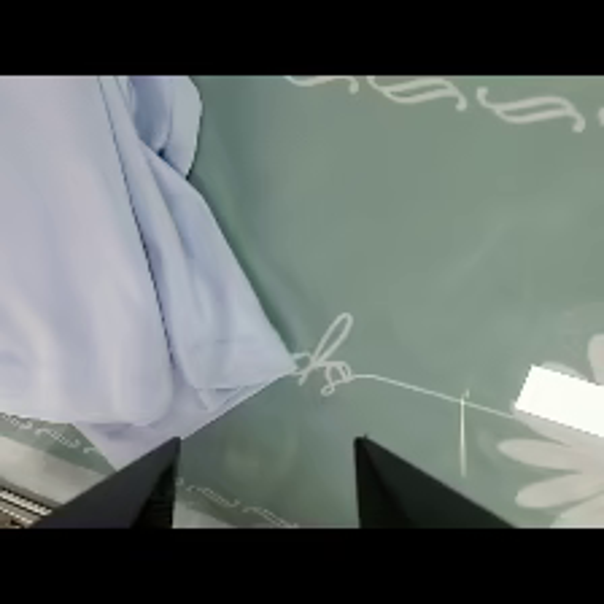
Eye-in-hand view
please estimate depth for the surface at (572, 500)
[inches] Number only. 11.0
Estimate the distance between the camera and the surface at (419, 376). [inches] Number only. 10.8
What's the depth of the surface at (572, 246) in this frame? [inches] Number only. 8.5
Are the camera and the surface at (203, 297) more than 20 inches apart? No
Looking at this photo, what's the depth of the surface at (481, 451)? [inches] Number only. 11.2
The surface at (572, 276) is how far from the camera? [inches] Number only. 8.8
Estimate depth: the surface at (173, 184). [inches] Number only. 10.1
